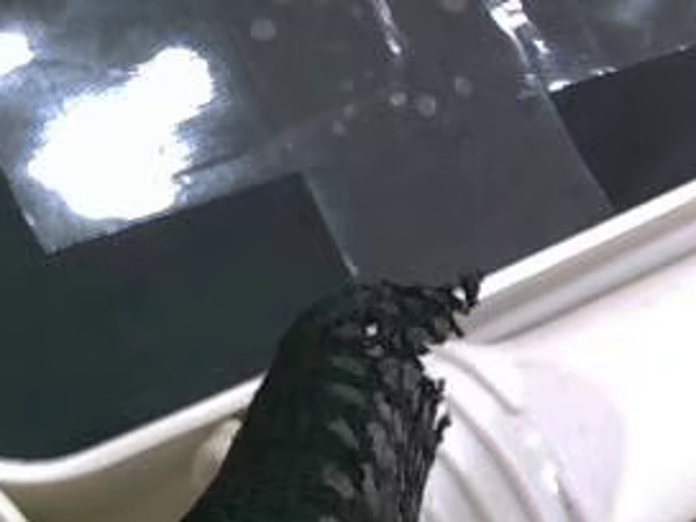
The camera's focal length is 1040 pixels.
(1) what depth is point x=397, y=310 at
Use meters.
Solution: 0.096 m.
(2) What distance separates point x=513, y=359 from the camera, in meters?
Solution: Roughly 0.111 m.
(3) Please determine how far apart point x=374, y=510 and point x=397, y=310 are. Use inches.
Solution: It comes to 1.0 in.
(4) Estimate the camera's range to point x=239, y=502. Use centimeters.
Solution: 6.9 cm or so.
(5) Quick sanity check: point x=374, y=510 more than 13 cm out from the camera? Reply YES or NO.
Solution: NO
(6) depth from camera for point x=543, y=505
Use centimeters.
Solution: Estimated at 10.5 cm.
